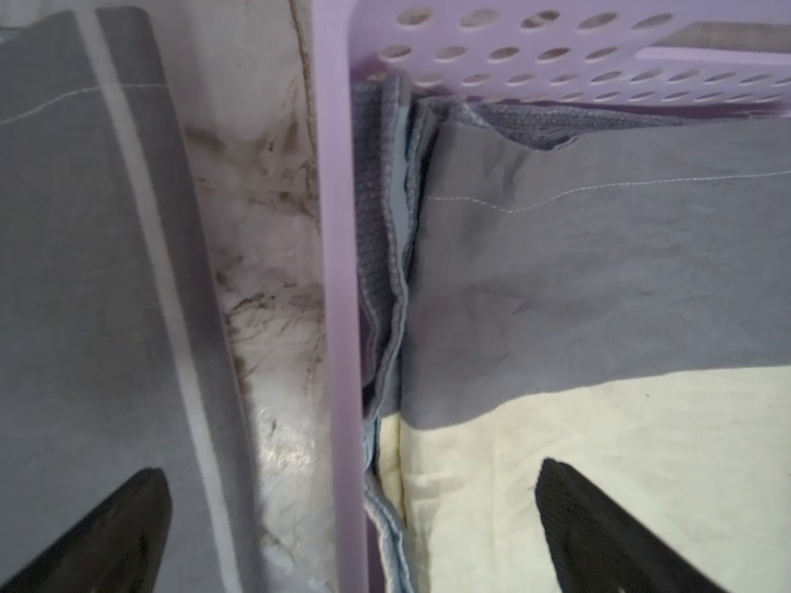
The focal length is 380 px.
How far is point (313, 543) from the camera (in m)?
0.165
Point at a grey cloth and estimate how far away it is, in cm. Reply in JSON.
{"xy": [620, 255], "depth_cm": 13.6}
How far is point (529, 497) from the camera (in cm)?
15.4
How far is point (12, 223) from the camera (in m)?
0.116
